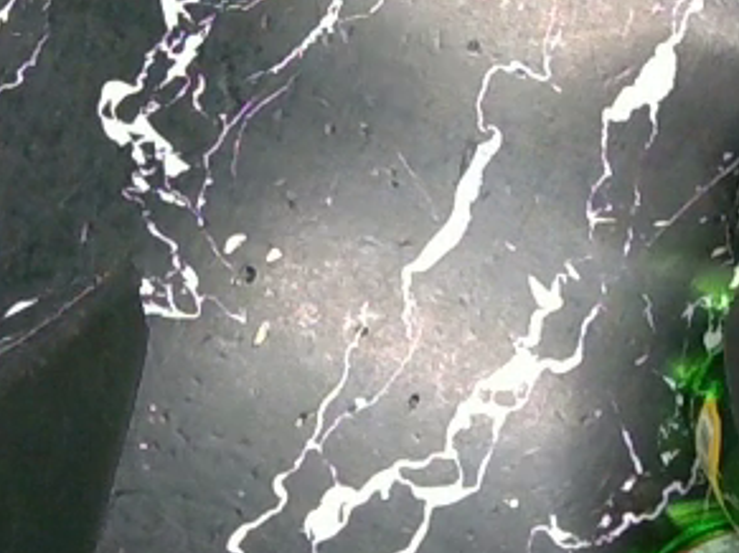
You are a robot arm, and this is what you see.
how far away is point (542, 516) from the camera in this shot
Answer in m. 0.323 m
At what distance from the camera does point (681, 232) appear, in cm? 29.6 cm
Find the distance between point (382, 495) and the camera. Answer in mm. 317 mm
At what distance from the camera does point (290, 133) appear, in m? 0.278 m
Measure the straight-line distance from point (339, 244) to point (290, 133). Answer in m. 0.035 m
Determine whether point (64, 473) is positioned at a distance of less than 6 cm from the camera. no
